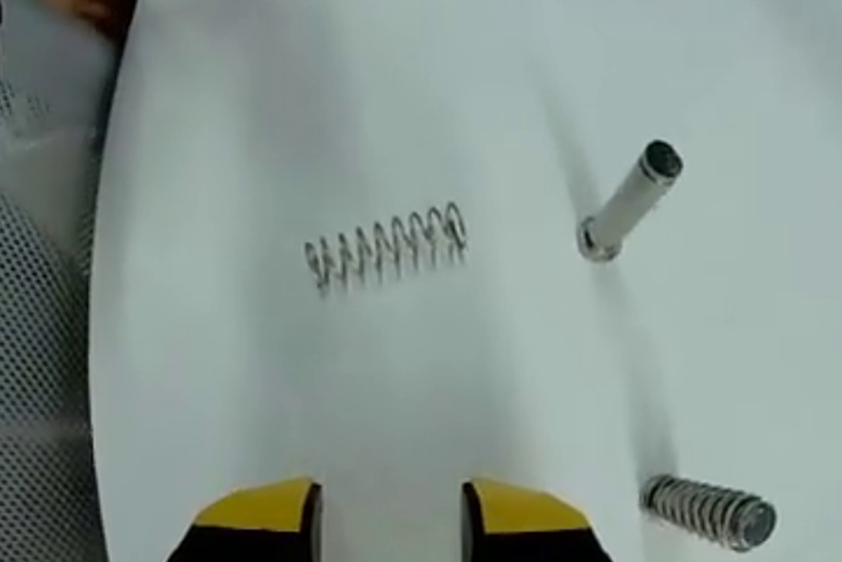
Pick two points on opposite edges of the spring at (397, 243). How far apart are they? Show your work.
Physical span ≈ 5.5 cm
Edges: (308, 267), (464, 227)
Apparent span = √((464 − 308)² + (267 − 227)²) = 161 px
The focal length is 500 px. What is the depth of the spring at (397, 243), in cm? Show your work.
Distance from the camera = focal length × physical span ÷ apparent span = 500 × 5.5 ÷ 161 = 17.1 cm
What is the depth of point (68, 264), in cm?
19.4
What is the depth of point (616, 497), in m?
0.13
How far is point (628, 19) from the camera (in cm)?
19.1
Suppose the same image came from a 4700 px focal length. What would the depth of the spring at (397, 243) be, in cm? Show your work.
Distance from the camera = focal length × physical span ÷ apparent span = 4700 × 5.5 ÷ 161 = 160.6 cm
